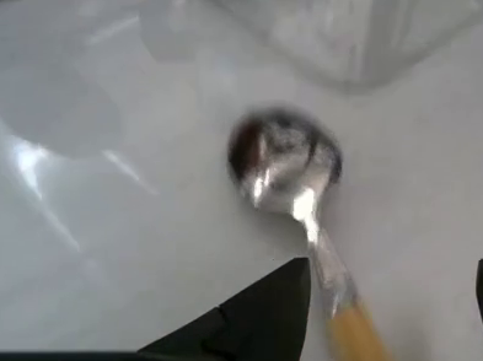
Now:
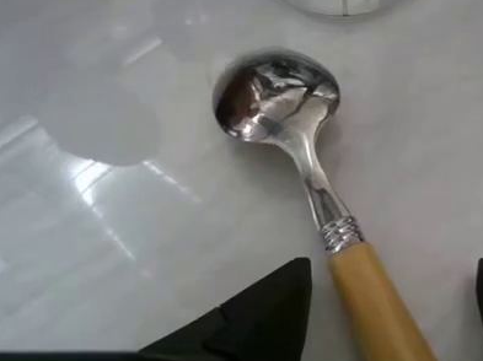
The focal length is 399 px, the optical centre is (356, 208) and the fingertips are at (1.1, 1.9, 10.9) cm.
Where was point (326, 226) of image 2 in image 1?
[326, 282]
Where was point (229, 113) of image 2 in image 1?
[241, 167]
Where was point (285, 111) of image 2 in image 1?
[291, 173]
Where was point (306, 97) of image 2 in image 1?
[309, 160]
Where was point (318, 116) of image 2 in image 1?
[322, 181]
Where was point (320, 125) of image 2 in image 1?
[324, 192]
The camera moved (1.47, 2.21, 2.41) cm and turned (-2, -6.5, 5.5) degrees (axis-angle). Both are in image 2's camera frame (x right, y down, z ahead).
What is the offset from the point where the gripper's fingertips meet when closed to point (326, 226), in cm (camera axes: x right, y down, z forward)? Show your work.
Same point in image 1: (326, 282)
Lens distortion: small
Without the rotation = (326, 282) rotated by (2, 6.5, -5.5) degrees = (378, 268)
Disparity in x = 378 - 326 = 52 px
Pixels from centre = 378 - 356 = 22 px
Depth = (focal length * move right - pixels from centre * move ahead) / disparity = (399 * 1.47 - 22 * 2.41) / 52 = (586.53 - 53.02) / 52 = 533.51 / 52 = 10.3 cm
Right of the camera = (x - centre x) * depth / focal length = (326 - 356) * 10.3 / 399 = -0.8 cm
Down from the camera = (y - centre y) * depth / focal length = (226 - 208) * 10.3 / 399 = 0.5 cm
From the fingertips = (right, down, depth) - fingertips = (-0.8, 0.5, 10.3) - (1.1, 1.9, 10.9) = (-1.9, -1.4, -0.6) cm
Between the fingers? maybe
